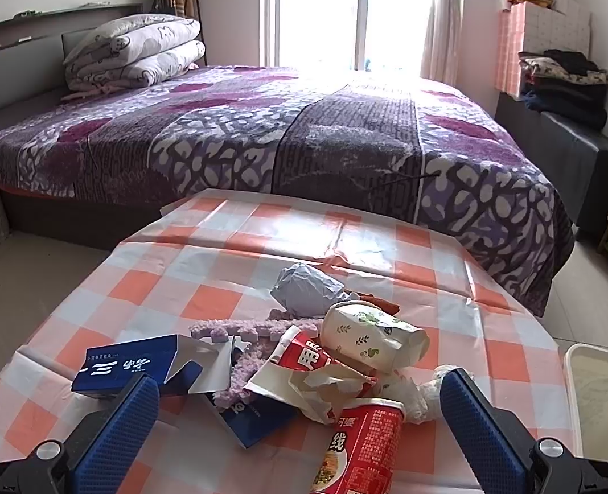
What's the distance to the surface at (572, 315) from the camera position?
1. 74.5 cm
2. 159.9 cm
1. 74.5 cm

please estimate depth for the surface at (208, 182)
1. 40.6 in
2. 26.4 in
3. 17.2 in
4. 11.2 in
2. 26.4 in

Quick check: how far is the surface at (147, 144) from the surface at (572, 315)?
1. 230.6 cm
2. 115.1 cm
2. 115.1 cm

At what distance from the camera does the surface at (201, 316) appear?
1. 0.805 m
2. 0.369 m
2. 0.369 m

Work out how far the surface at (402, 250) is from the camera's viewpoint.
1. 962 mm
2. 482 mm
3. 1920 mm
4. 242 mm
2. 482 mm

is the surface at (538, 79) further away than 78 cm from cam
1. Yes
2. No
1. Yes

